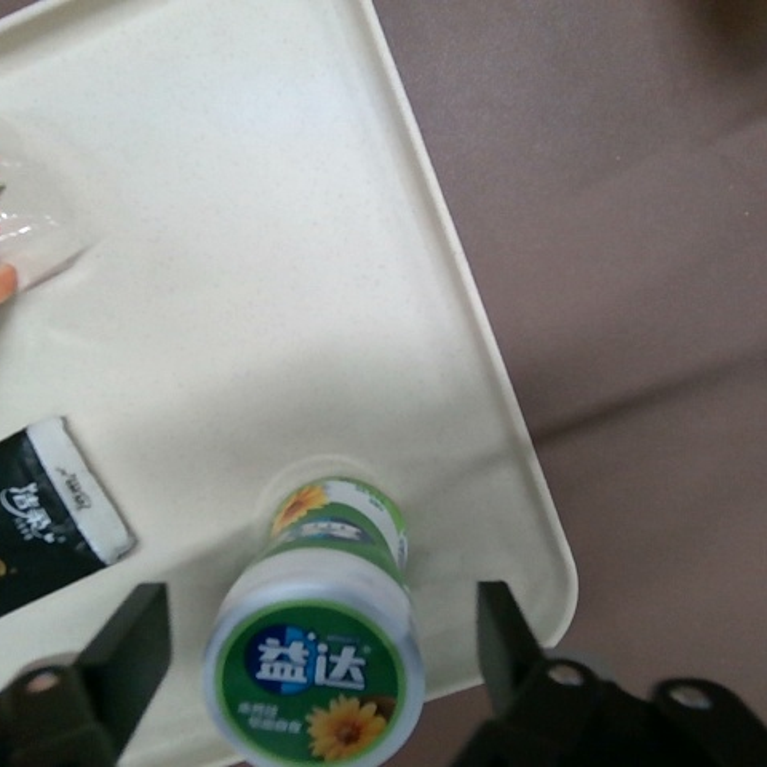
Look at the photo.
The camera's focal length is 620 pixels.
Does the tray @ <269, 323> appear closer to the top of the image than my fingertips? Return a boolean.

True

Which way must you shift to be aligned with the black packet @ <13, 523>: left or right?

left

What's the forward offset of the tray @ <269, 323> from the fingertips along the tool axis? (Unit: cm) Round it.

7

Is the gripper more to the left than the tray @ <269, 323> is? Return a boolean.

False

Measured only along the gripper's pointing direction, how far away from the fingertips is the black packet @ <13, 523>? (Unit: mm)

45

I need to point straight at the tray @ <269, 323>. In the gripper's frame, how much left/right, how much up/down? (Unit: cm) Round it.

left 2, up 7

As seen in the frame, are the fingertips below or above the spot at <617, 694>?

Above

